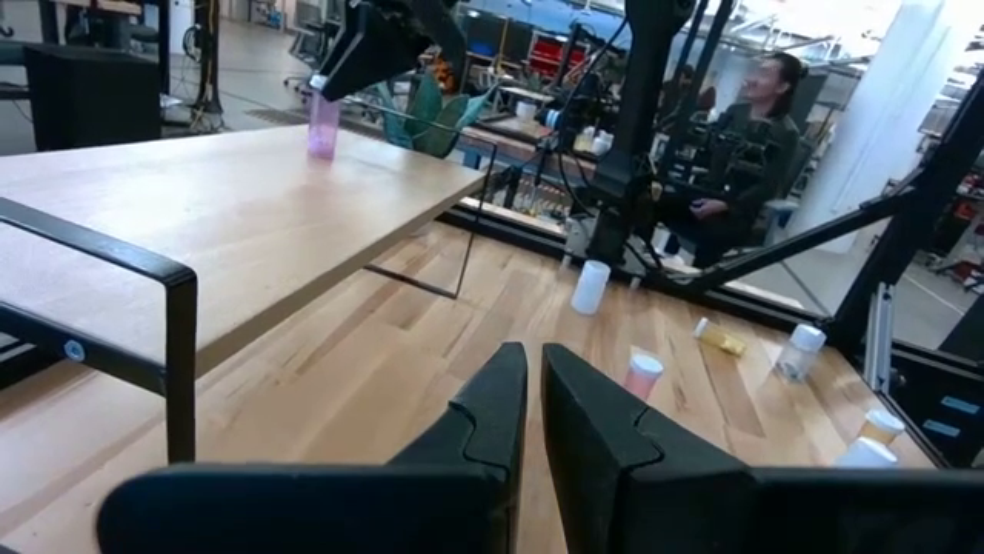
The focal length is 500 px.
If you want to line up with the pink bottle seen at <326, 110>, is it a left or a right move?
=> Left.
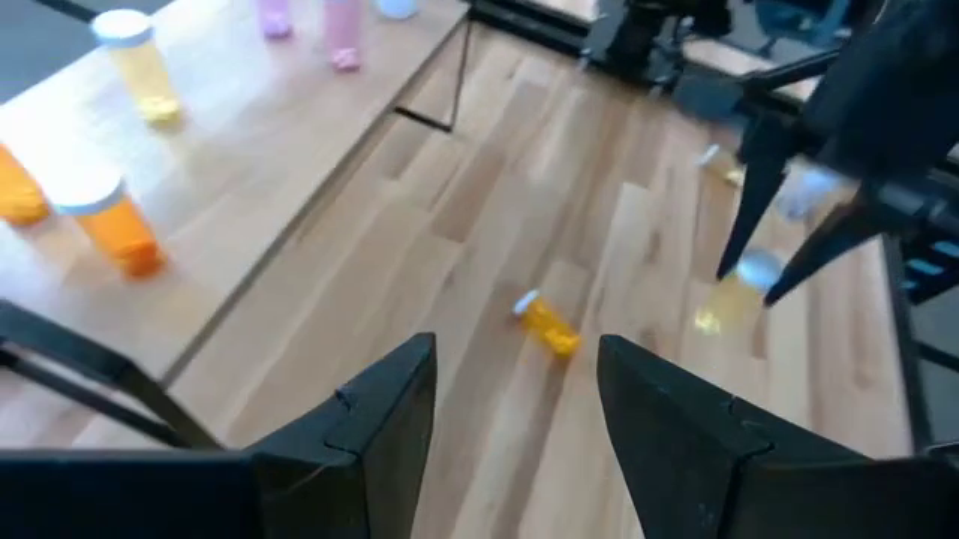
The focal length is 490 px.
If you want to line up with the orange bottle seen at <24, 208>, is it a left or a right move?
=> Left.
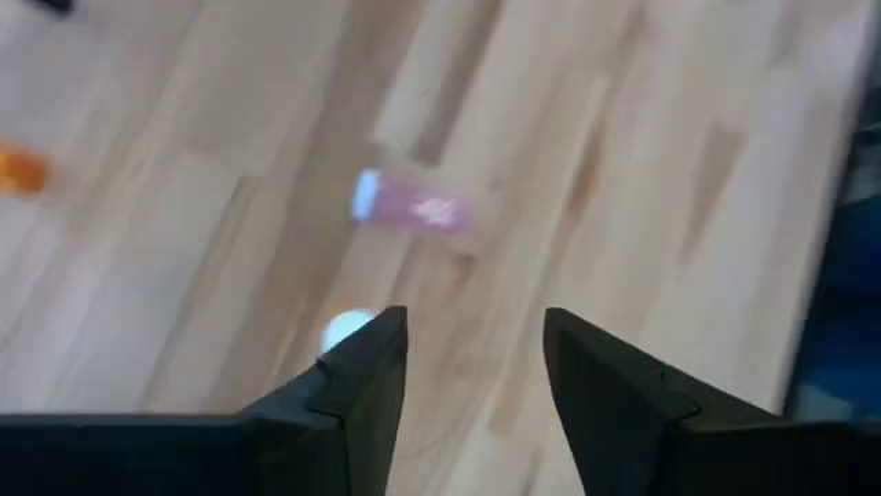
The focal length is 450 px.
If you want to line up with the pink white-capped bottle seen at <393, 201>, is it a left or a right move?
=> Left.
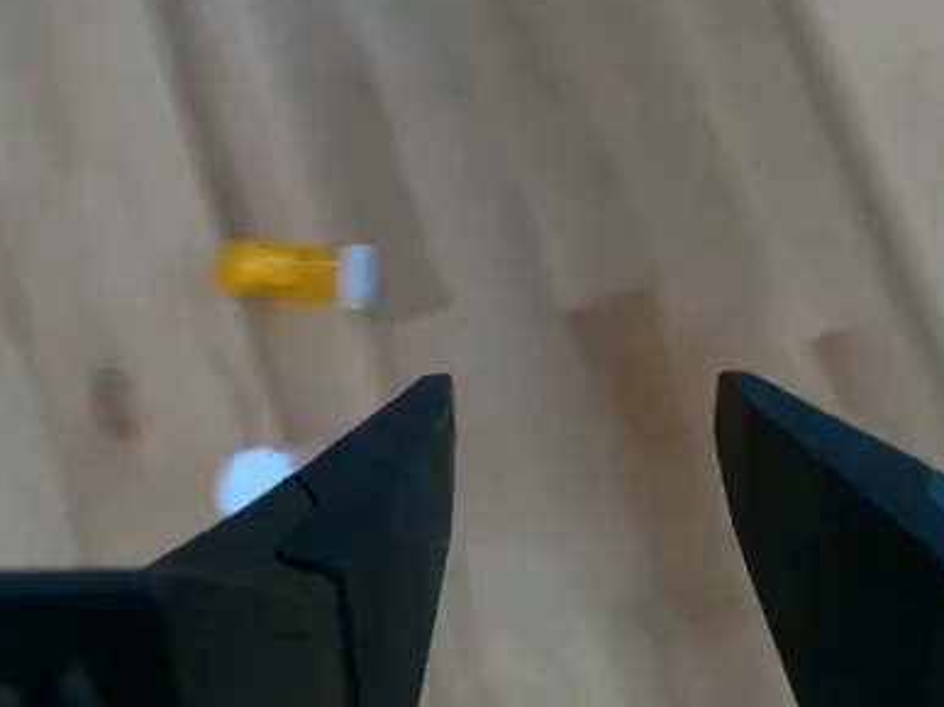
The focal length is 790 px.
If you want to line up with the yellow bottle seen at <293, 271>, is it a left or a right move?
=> Left.
